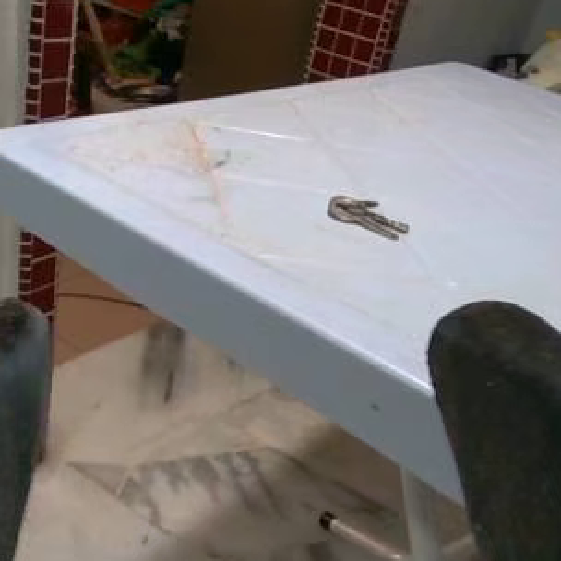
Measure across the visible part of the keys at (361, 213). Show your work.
Physical size ≈ 5.2 cm
Edges: (329, 202), (409, 230)
Size in pixels = √((409 − 329)² + (230 − 202)²) = 85 px
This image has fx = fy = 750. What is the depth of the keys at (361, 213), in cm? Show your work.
Depth = focal length × physical size / size in pixels = 750 × 5.2 / 85 = 45.9 cm
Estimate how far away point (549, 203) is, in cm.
55.2
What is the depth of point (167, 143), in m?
0.52
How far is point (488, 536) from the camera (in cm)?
8.6
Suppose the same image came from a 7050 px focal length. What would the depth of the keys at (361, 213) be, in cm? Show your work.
Depth = focal length × physical size / size in pixels = 7050 × 5.2 / 85 = 431.3 cm
